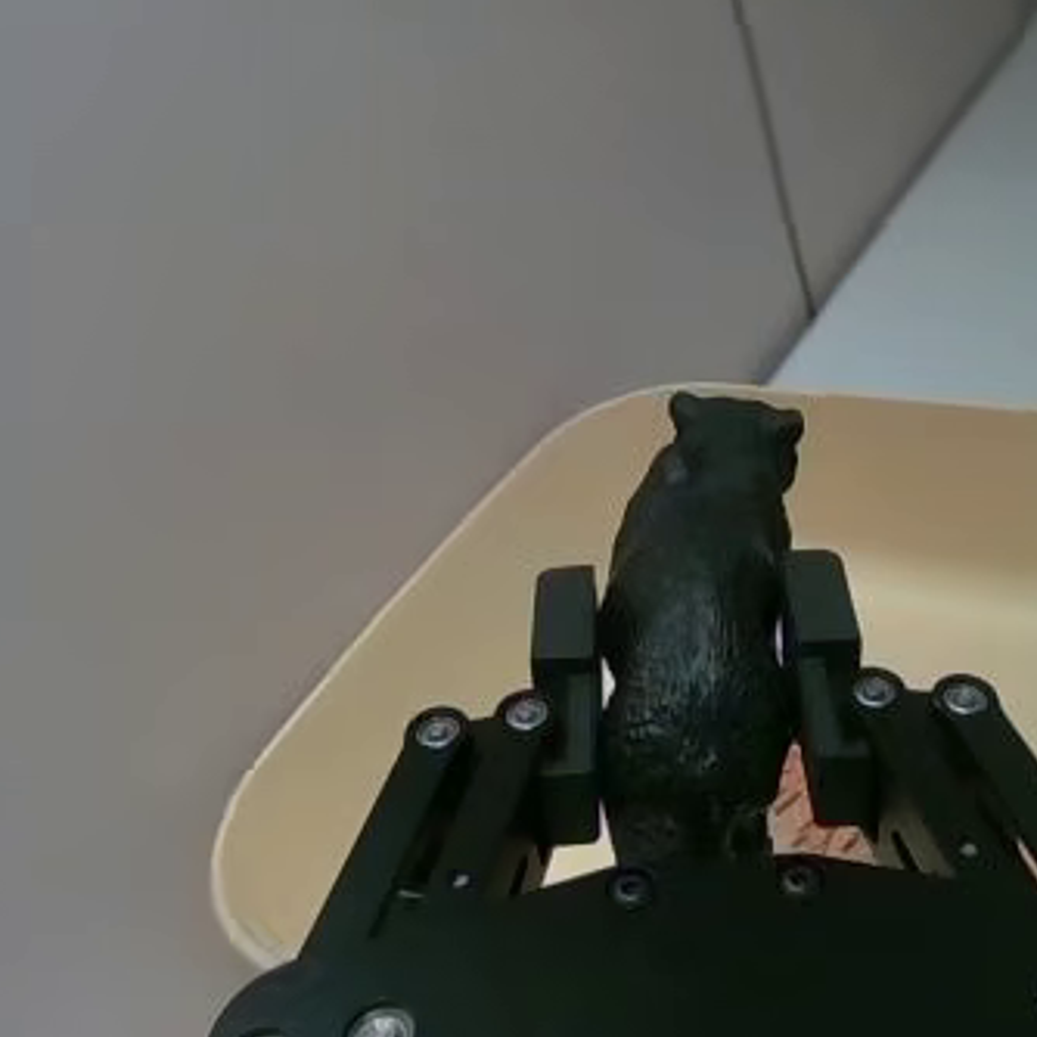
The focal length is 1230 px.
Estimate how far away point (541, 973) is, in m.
0.112
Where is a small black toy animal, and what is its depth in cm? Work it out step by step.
Location: (700, 712)
Opposite edges: (600, 625), (774, 630)
Size in pixels = sqrt((774 - 600)**2 + (630 - 625)**2) = 174 px
Real size ~ 2.3 cm
Depth = focal length * real size / size in pixels = 1230 * 2.3 / 174 = 16.3 cm
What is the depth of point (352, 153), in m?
0.366
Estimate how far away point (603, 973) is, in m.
0.112
